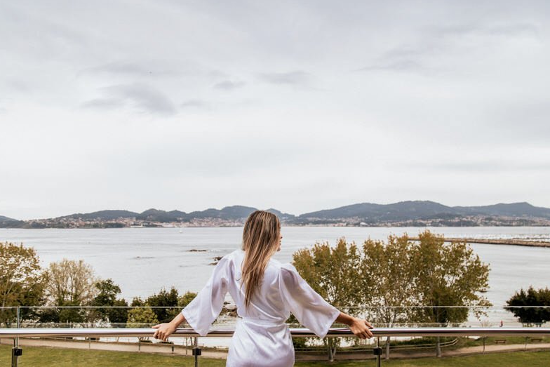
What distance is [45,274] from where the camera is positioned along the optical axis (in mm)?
42849

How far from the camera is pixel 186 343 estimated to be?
269 cm

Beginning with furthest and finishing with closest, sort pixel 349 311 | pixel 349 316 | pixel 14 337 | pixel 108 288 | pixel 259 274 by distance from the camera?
pixel 108 288, pixel 349 311, pixel 14 337, pixel 349 316, pixel 259 274

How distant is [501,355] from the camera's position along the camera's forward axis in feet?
10.1

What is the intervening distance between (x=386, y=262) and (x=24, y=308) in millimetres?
36399

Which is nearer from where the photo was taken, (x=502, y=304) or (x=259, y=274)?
(x=259, y=274)

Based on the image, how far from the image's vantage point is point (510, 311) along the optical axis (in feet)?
32.1

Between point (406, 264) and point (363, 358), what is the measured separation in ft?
126

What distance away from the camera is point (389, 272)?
3902 cm

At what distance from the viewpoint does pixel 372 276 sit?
3881 centimetres

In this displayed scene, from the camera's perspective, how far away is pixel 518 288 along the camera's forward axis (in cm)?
5653

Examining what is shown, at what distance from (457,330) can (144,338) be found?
6.27 feet

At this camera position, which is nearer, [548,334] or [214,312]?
[214,312]

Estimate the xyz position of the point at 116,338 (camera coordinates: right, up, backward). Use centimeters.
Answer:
(-107, -105, -287)

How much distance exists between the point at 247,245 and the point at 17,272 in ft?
146

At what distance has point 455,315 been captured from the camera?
37.9 feet

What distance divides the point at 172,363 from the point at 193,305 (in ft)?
3.46

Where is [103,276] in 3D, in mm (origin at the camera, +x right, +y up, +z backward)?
(-25199, -13776, -62833)

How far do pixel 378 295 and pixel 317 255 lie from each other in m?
6.39

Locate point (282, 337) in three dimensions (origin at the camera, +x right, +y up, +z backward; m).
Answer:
(0.03, -0.69, -1.91)

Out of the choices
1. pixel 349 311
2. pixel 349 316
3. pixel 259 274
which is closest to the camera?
pixel 259 274

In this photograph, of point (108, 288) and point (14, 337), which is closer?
point (14, 337)

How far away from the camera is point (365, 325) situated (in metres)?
2.24
